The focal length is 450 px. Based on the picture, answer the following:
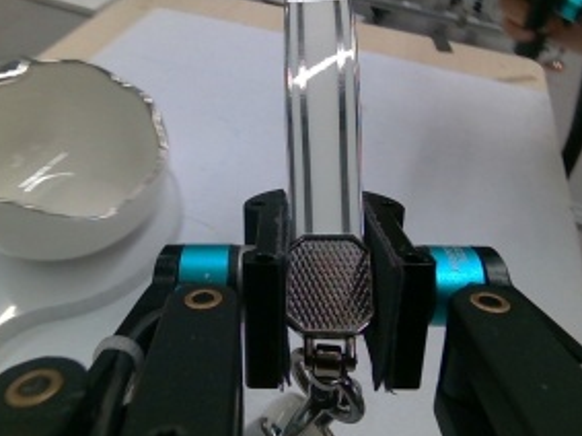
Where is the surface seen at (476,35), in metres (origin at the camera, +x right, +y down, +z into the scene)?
(0.833, -0.821, 2.013)

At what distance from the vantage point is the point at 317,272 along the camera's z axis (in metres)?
0.088

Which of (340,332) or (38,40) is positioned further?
(38,40)

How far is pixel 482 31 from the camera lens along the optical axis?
79.45 inches

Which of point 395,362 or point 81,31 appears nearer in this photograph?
point 395,362

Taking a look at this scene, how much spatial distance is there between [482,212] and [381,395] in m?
0.190

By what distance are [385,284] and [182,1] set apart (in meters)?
0.660

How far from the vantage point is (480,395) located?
0.059 m

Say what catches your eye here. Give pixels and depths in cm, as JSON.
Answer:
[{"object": "chrome keychain strap", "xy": [319, 116], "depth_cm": 9.4}]

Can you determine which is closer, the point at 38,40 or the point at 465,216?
the point at 465,216

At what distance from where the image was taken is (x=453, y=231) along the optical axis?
36.5cm

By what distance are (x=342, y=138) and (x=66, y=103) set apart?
0.893 ft

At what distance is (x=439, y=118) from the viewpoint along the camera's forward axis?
1.539 feet

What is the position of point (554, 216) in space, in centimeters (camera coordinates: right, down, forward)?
(22.5, -0.1, 38.8)

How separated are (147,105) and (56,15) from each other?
1.958m

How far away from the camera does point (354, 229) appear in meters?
0.089

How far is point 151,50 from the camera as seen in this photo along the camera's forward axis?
505 millimetres

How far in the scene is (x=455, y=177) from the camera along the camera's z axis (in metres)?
0.409
